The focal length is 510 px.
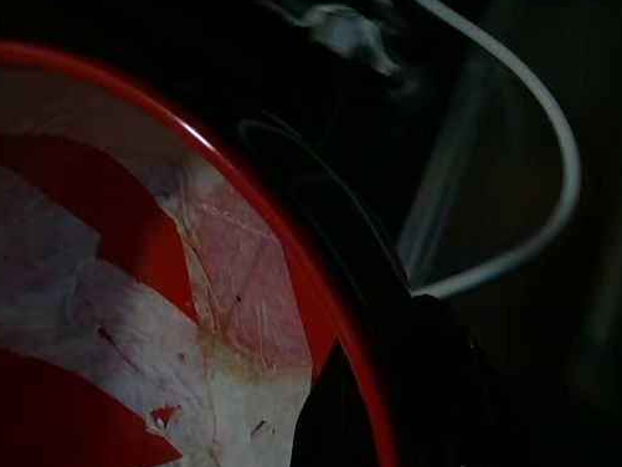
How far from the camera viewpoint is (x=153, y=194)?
12.4 cm

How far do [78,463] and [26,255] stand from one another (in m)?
0.06

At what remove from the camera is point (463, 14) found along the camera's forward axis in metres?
0.45

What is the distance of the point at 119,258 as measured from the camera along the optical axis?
0.433 ft

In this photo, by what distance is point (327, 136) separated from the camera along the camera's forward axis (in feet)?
1.61

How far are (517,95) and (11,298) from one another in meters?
0.41

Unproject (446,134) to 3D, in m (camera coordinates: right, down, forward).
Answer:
(0.114, -0.083, 0.421)

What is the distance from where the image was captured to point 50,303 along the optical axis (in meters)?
0.13

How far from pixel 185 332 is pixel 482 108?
36.0cm

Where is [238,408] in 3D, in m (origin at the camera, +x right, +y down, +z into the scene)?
(-0.019, 0.047, 0.135)

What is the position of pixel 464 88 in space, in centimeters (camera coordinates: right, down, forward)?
(13.2, -12.4, 42.6)

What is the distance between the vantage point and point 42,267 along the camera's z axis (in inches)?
5.00

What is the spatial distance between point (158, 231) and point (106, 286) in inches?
0.79

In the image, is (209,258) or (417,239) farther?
(417,239)

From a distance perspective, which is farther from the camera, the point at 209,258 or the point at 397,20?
the point at 397,20

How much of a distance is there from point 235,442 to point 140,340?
0.123 feet

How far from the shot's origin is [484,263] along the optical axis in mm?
376

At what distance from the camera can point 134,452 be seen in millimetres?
146

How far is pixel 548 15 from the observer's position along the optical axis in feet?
1.42

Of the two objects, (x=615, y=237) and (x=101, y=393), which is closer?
(x=101, y=393)

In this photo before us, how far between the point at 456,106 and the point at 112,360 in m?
0.36
